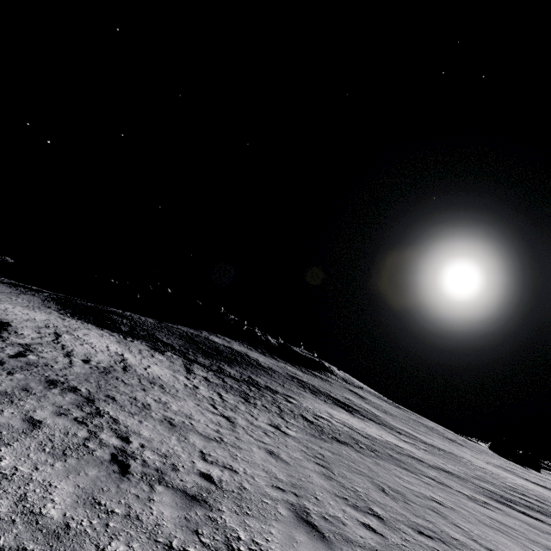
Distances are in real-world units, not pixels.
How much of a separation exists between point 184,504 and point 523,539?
1287 cm

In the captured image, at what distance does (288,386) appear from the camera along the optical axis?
34688 millimetres

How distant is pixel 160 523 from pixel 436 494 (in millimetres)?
13192

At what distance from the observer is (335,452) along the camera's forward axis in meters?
13.6

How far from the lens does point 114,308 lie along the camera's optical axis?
45.9 m

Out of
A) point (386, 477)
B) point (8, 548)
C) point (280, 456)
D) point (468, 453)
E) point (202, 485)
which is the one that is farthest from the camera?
point (468, 453)

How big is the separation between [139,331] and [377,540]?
112 ft

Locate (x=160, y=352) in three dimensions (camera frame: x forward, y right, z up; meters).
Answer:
(26.50, -11.06, -7.41)

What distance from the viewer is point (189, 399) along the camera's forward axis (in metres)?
14.6

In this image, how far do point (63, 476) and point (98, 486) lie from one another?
61 cm

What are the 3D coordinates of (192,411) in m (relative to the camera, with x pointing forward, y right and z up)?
(12.07, -3.64, -5.98)

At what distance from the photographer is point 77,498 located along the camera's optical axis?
14.1 feet

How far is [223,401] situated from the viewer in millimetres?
16719

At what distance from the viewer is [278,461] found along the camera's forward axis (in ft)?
30.7

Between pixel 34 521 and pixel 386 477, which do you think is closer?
pixel 34 521

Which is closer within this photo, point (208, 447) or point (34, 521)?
point (34, 521)

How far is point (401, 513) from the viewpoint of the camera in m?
8.30

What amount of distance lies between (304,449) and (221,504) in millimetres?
7650

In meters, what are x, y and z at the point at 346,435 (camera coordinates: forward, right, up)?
(19.06, 4.91, -11.05)

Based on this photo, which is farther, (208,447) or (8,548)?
(208,447)

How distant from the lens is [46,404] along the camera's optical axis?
753 cm

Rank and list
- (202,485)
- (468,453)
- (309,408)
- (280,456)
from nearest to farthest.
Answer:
(202,485) → (280,456) → (309,408) → (468,453)

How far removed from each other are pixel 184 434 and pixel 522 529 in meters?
14.4
